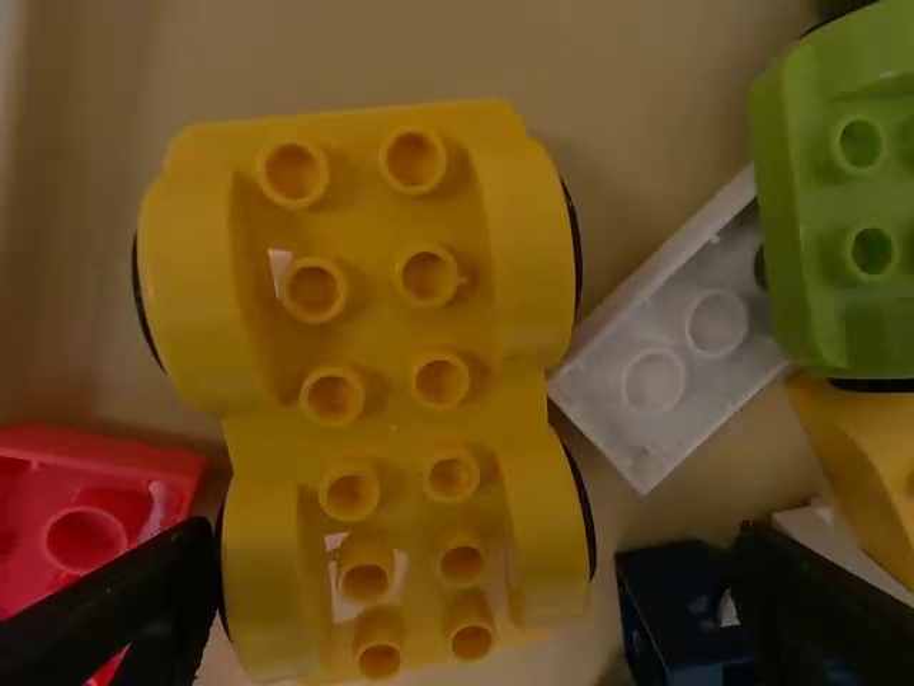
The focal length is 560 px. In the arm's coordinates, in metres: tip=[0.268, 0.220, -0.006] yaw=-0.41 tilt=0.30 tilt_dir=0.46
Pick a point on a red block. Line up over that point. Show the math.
Red block: pixel (79, 529)
Going straight down, the gripper lands at: (472, 550)
Gap right in the image: about -0.064 m
Gap up in the image: about 0.006 m
Image right, in the arm's axes = (cos(yaw), sin(yaw)) = (cos(-0.41), sin(-0.41)) = (0.917, -0.399)
Image up, in the arm's axes = (-sin(yaw), cos(yaw)) = (0.399, 0.917)
Move = gap right * image right + gap up * image up = -0.064 * (0.917, -0.399) + 0.006 * (0.399, 0.917) = (-0.056, 0.031) m
Target = tip + move = (0.268, 0.220) + (-0.056, 0.031) = (0.212, 0.251) m
Length of the move = sqrt((-0.056)^2 + 0.031^2) = 0.064 m
Lined up to begin with (within 0.02 m)? 0.064 >= 0.02, so no
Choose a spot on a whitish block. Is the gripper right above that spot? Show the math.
Whitish block: pixel (671, 350)
Going straight down, the gripper lands at: (472, 550)
Gap right in the image: about 0.038 m
Gap up in the image: about 0.032 m
Image right, in the arm's axes = (cos(yaw), sin(yaw)) = (cos(-0.41), sin(-0.41)) = (0.917, -0.399)
Image up, in the arm's axes = (-sin(yaw), cos(yaw)) = (0.399, 0.917)
Move = gap right * image right + gap up * image up = 0.038 * (0.917, -0.399) + 0.032 * (0.399, 0.917) = (0.048, 0.014) m
Target = tip + move = (0.268, 0.220) + (0.048, 0.014) = (0.316, 0.234) m
Length of the move = sqrt(0.048^2 + 0.014^2) = 0.050 m
Lined up (within 0.02 m)? 0.050 >= 0.02, so no
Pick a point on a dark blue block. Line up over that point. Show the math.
Dark blue block: pixel (663, 606)
Going straight down, the gripper lands at: (472, 550)
Gap right in the image: about 0.041 m
Gap up in the image: about -0.021 m
Image right, in the arm's axes = (cos(yaw), sin(yaw)) = (cos(-0.41), sin(-0.41)) = (0.917, -0.399)
Image up, in the arm's axes = (-sin(yaw), cos(yaw)) = (0.399, 0.917)
Move = gap right * image right + gap up * image up = 0.041 * (0.917, -0.399) + (-0.021) * (0.399, 0.917) = (0.029, -0.036) m
Target = tip + move = (0.268, 0.220) + (0.029, -0.036) = (0.297, 0.184) m
Length of the move = sqrt(0.029^2 + (-0.036)^2) = 0.046 m
Lined up to begin with (within 0.02 m)? 0.046 >= 0.02, so no
